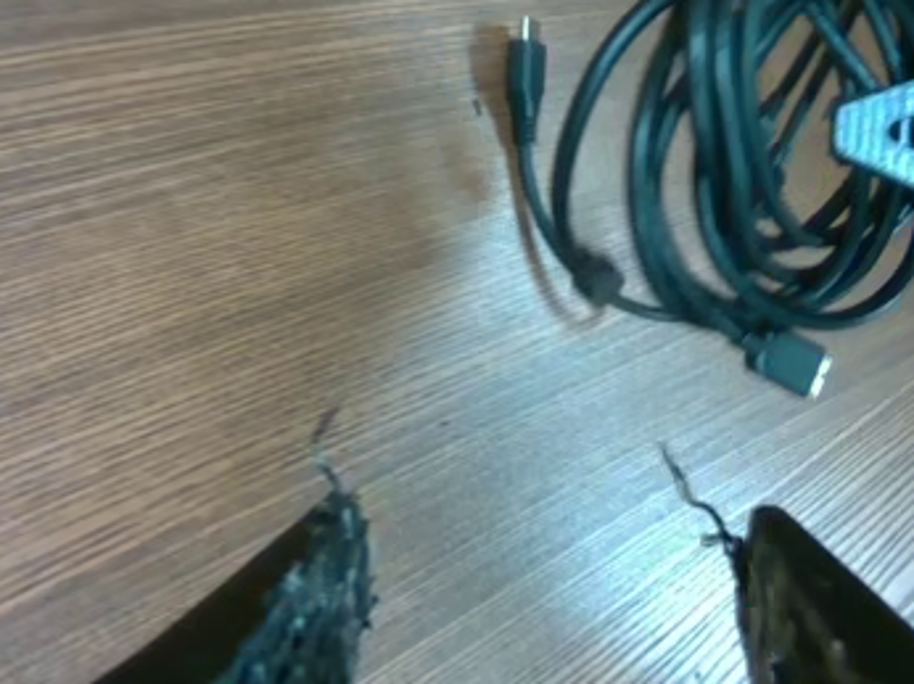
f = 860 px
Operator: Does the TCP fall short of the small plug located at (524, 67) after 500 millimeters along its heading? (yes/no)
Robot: no
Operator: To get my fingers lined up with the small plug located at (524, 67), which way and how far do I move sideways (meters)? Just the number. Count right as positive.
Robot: -0.016
